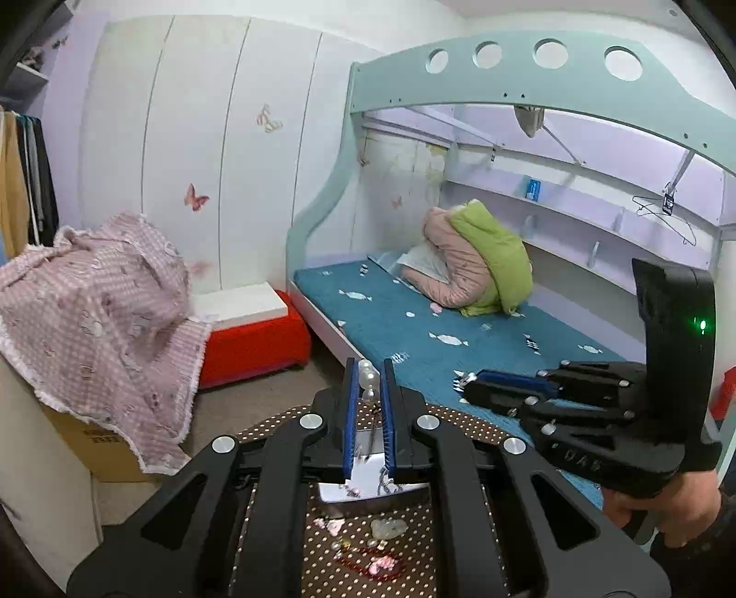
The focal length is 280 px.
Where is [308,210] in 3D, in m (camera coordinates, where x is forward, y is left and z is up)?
(1.453, 0.318, 0.460)

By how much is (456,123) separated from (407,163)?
0.49 metres

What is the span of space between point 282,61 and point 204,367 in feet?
4.92

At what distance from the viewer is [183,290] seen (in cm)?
95.3

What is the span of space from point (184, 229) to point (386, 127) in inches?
48.88

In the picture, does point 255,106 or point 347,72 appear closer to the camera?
point 255,106

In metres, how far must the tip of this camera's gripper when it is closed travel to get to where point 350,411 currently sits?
0.05

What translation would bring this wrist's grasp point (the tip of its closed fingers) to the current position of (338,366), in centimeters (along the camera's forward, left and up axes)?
(141.1, 16.3, -35.8)

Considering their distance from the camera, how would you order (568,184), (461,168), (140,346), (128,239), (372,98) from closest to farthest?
(140,346), (128,239), (372,98), (568,184), (461,168)

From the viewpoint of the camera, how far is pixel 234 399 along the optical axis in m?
1.19

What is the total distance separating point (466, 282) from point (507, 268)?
0.23 metres

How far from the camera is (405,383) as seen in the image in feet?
2.92

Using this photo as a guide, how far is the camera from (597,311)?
1.24 m

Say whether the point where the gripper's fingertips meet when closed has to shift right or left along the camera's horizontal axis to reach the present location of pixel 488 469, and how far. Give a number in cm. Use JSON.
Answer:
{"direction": "right", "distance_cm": 3.4}

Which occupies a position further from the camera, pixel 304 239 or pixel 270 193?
pixel 304 239

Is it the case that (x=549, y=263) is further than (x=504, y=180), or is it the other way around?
(x=504, y=180)

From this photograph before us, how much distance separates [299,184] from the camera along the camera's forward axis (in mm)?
1368

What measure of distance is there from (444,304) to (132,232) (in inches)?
56.46

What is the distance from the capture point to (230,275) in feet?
4.46

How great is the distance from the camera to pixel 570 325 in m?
1.40

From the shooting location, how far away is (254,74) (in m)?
0.95

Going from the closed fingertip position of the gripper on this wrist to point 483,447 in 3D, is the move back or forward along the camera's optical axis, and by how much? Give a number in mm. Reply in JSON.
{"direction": "back", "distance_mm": 59}

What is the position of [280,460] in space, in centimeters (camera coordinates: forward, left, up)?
(6.2, 2.3, -4.2)

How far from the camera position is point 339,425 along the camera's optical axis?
0.08 m

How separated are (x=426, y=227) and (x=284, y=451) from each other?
1559mm

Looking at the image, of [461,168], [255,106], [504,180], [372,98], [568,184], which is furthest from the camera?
[461,168]

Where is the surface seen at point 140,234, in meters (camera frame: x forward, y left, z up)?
(0.788, 0.852, 0.231)
